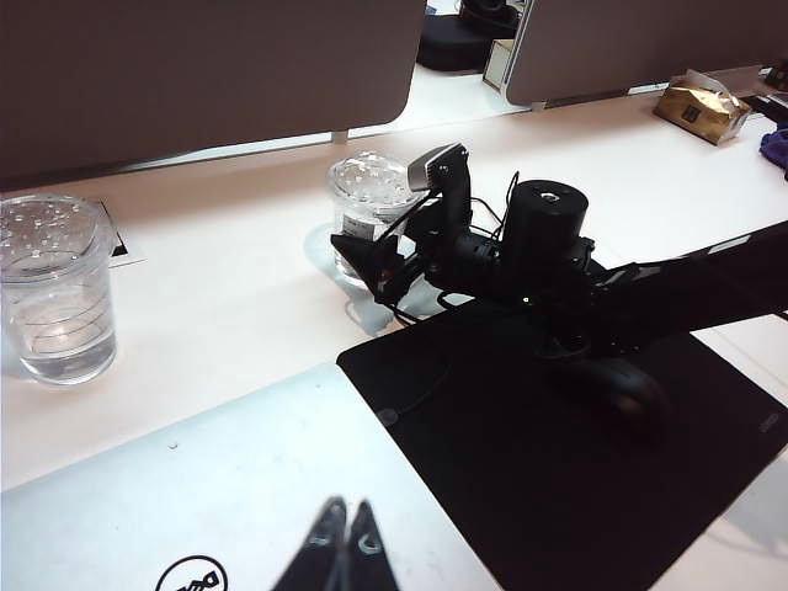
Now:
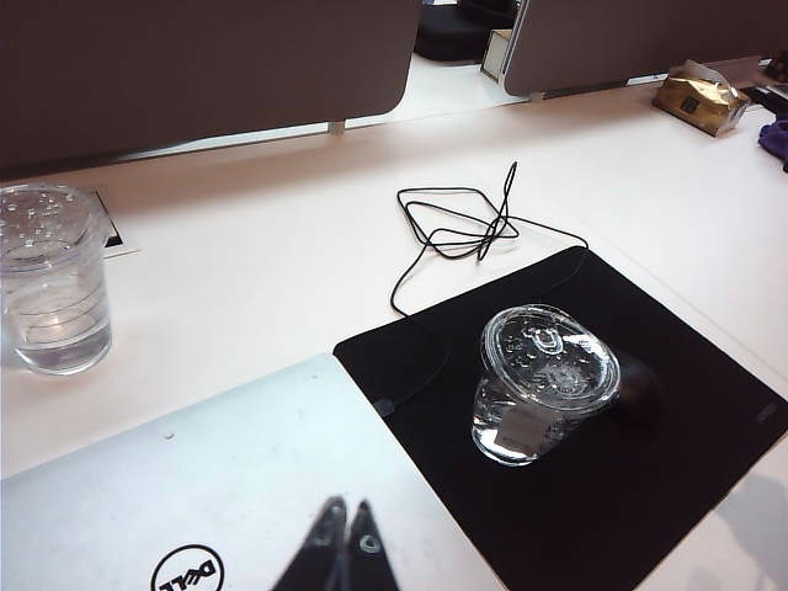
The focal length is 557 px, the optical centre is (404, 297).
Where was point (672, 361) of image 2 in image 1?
[675, 370]
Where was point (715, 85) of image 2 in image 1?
[716, 94]
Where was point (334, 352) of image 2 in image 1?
[337, 362]
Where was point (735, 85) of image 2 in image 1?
[736, 94]
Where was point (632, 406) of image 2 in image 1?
[634, 418]
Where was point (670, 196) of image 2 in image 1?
[671, 205]
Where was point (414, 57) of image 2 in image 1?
[416, 67]
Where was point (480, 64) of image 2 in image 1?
[482, 74]
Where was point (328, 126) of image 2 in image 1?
[331, 135]
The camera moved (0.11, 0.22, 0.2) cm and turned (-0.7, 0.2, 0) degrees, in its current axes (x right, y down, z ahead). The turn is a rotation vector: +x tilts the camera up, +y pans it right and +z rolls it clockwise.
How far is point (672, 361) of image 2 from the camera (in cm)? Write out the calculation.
Match in image 1: (675, 370)
Lens distortion: small
With the camera's turn undone = (675, 370) rotated by (0.7, -0.2, 0) degrees = (672, 363)
Shift in y = 363 - 361 = 2 px, too small to triangulate
Depth ≈ 56.5 cm
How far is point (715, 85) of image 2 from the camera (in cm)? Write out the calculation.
Match in image 1: (716, 94)
Lens distortion: small
With the camera's turn undone = (716, 94) rotated by (0.7, -0.2, 0) degrees = (715, 87)
Shift in y = 87 - 85 = 2 px, too small to triangulate
Depth ≈ 103.2 cm
